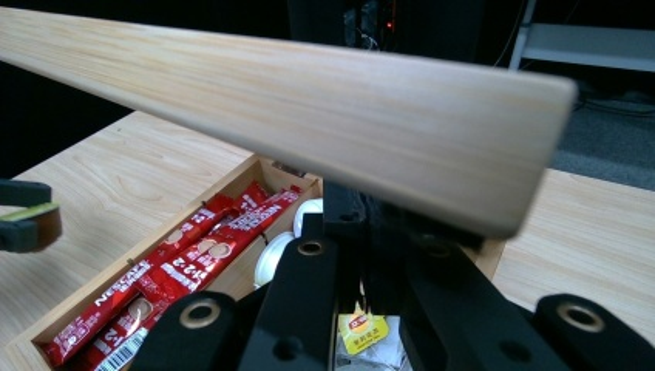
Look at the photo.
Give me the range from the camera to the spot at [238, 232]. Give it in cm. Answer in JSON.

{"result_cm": 24.8}

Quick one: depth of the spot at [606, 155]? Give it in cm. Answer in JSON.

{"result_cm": 133.8}

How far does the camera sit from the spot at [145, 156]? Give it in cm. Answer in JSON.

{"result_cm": 48.4}

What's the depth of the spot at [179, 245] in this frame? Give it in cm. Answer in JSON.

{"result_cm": 24.4}

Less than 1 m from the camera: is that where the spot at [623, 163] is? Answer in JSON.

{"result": false}

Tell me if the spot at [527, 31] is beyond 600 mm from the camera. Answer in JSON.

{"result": true}

